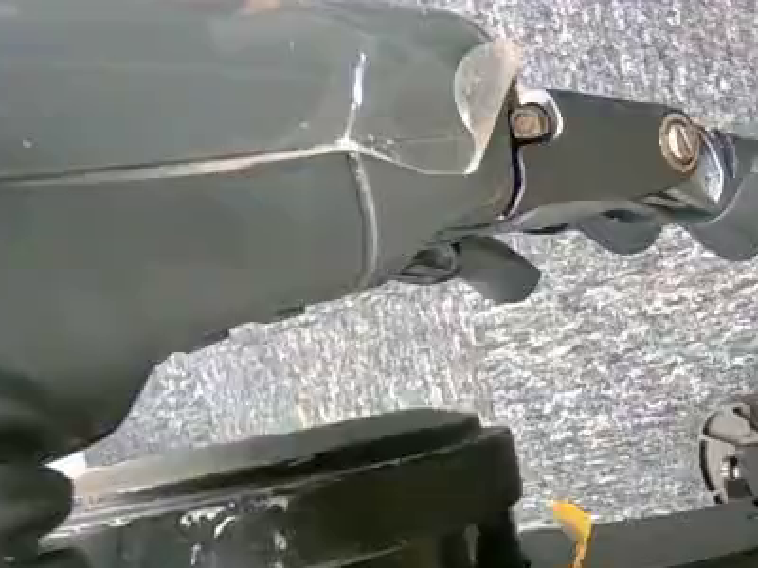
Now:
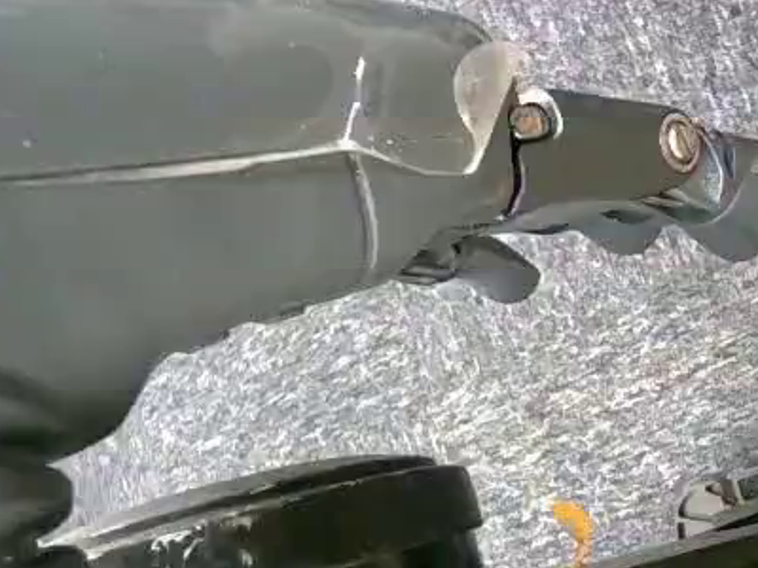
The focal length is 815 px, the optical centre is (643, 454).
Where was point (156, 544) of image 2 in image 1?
[186, 518]
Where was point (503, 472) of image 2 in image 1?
[529, 361]
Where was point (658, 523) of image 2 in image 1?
[680, 436]
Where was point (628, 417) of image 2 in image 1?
[664, 324]
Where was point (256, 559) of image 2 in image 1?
[290, 543]
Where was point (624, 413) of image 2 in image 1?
[661, 319]
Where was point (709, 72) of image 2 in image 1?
out of view
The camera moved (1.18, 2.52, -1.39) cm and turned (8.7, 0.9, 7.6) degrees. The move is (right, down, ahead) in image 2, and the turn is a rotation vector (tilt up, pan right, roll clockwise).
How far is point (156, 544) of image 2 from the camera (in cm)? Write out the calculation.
Same point in image 1: (186, 518)
Lens distortion: small
Without the rotation = (186, 518) rotated by (-8.7, -0.9, -7.6) degrees = (176, 710)
Disparity in y = 710 - 544 = 166 px
Pixels from centre = 710 - 454 = 256 px
Depth = (focal length * move down - pixels from centre * move ahead) / disparity = (815 * 2.52 - 256 * (-1.39)) / 166 = (2053.8 - (-355.84)) / 166 = 2409.64 / 166 = 14.5 cm
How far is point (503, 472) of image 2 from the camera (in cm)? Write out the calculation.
Same point in image 1: (529, 361)
Lens distortion: small
Without the rotation = (529, 361) rotated by (-8.7, -0.9, -7.6) degrees = (513, 501)
Disparity in y = 501 - 472 = 29 px
Pixels from centre = 501 - 454 = 47 px
Depth = (focal length * move down - pixels from centre * move ahead) / disparity = (815 * 2.52 - 47 * (-1.39)) / 29 = (2053.8 - (-65.33)) / 29 = 2119.13 / 29 = 73.1 cm
